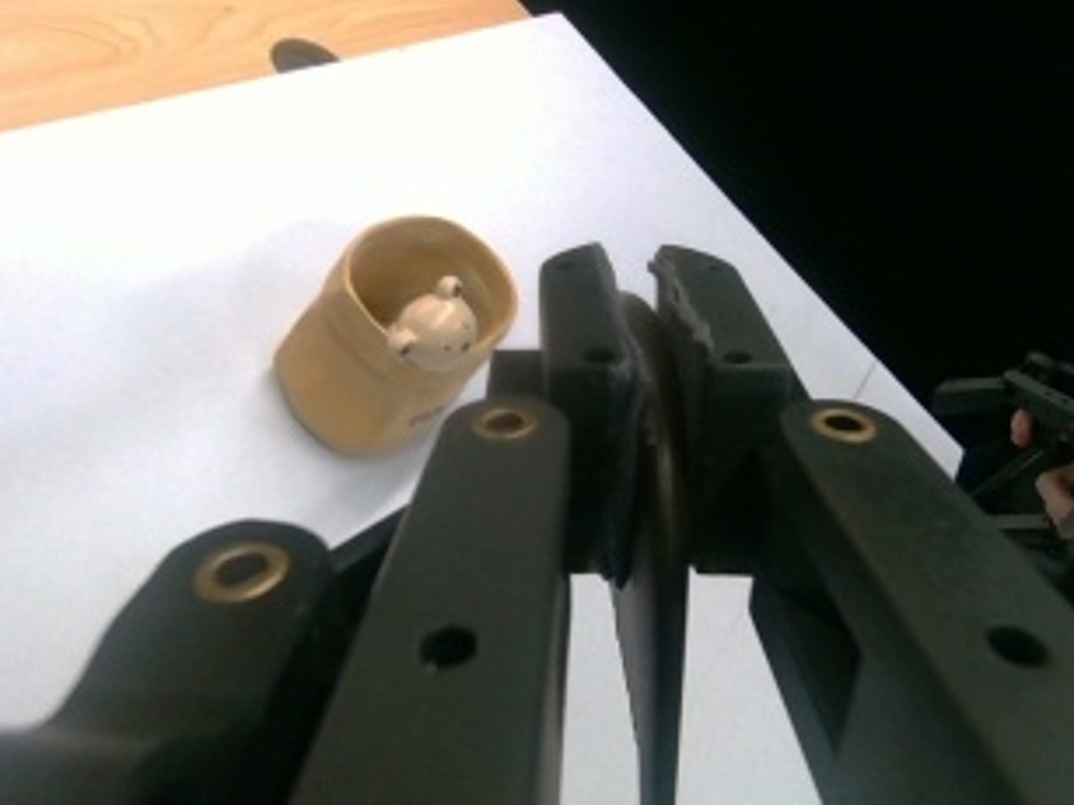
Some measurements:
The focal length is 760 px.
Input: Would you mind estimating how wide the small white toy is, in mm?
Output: roughly 28mm
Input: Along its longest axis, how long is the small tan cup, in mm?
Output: roughly 104mm
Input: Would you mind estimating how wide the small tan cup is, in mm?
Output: roughly 63mm
